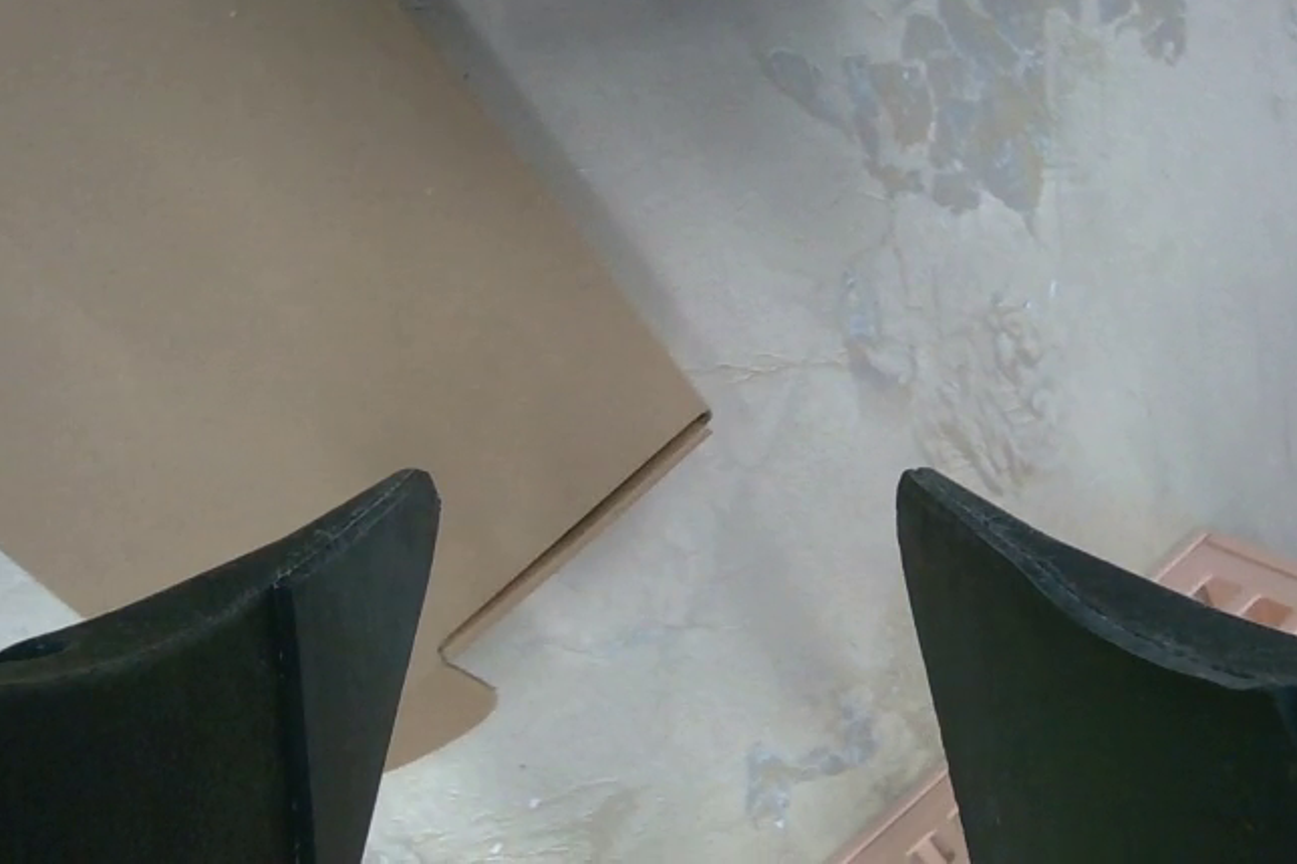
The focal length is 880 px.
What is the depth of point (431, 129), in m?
0.198
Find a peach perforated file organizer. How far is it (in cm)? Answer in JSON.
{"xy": [1251, 583], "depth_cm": 33.5}
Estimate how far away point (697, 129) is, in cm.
26.9
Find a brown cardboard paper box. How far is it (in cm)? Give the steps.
Pixel: (208, 284)
Edges: (2, 547), (416, 32)
Size in the image = sqrt((416 - 2)^2 + (547 - 32)^2) = 661 px
True size ≈ 14.3 cm
Depth = focal length * true size / size in the image = 880 * 14.3 / 661 = 19.0 cm
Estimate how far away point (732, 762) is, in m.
0.313
